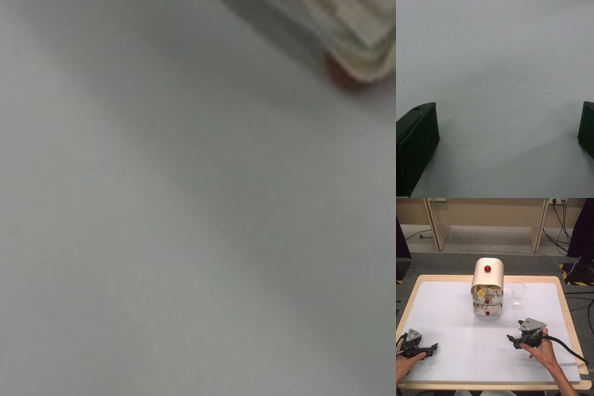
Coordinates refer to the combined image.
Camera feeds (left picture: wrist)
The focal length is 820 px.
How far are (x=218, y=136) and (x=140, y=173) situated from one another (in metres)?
0.025

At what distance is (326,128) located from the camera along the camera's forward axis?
0.732ft

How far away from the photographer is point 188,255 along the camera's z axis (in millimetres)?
190

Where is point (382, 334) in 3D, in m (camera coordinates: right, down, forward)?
(0.042, 0.031, 0.186)

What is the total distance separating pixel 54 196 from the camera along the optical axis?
0.631 feet

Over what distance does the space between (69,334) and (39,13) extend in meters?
0.102

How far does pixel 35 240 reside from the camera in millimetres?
184

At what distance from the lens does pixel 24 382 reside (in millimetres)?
163

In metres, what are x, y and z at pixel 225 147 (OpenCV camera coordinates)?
(0.007, -0.013, 0.212)

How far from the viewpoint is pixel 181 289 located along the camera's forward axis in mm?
183

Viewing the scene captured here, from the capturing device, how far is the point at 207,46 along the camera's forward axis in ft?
0.770

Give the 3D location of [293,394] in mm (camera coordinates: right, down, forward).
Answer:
(20, 42, 173)

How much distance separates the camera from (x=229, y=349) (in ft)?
0.579

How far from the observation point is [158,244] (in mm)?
189
